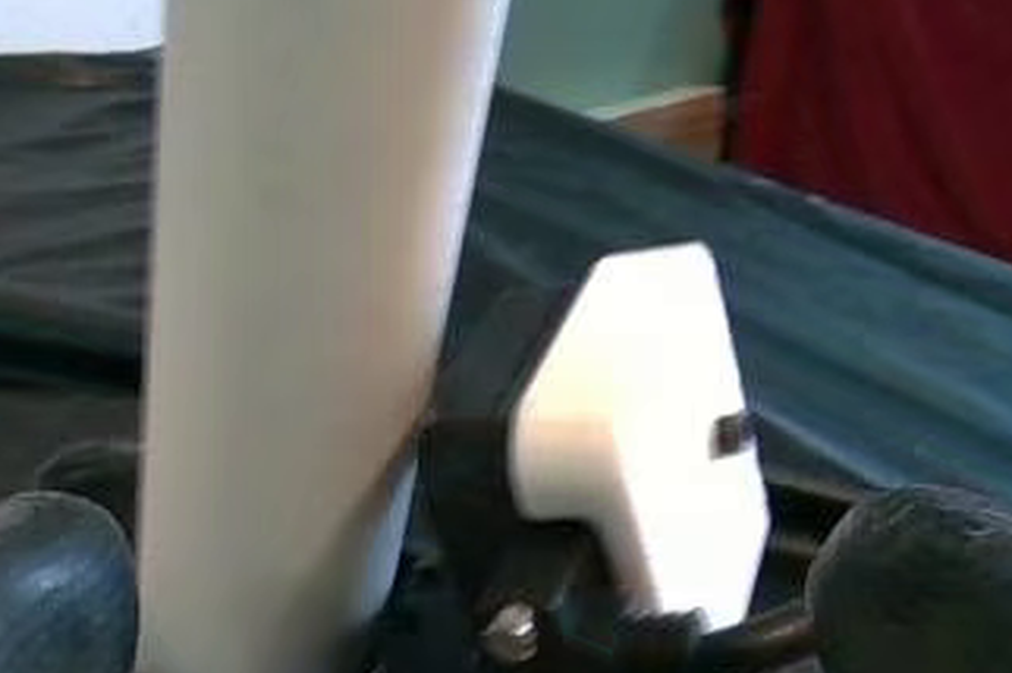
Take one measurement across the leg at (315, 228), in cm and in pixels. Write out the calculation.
Real span ~ 3.9 cm
Endpoints: (151, 220), (458, 236)
Apparent span = sqrt((458 - 151)**2 + (236 - 220)**2) = 307 px
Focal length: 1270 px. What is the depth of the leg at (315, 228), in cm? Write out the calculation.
Depth = focal length * real span / apparent span = 1270 * 3.9 / 307 = 16.1 cm
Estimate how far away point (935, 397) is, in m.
0.496
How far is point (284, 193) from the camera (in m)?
0.150
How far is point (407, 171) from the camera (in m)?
0.151
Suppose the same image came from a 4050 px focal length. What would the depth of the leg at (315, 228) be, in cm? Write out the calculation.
Depth = focal length * real span / apparent span = 4050 * 3.9 / 307 = 51.4 cm
